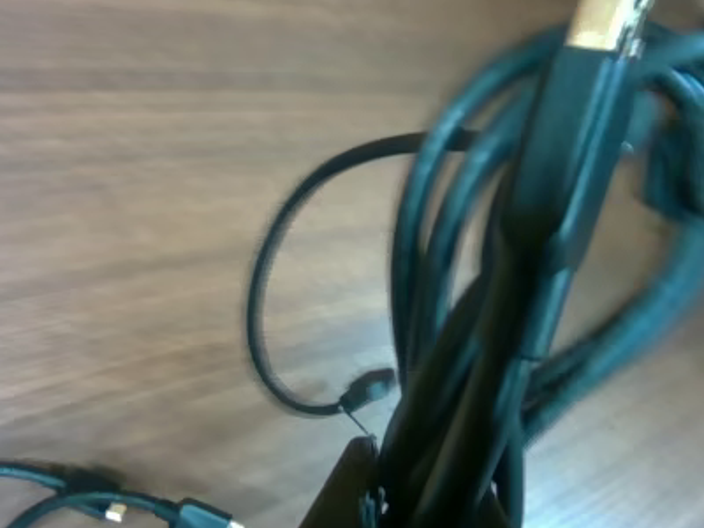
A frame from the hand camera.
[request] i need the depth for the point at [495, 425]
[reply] 7.5 cm
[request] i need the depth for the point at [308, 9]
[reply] 39.6 cm
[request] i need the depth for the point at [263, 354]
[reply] 31.5 cm
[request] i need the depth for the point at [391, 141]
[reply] 40.0 cm
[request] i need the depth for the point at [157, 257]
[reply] 30.3 cm
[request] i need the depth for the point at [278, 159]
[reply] 35.2 cm
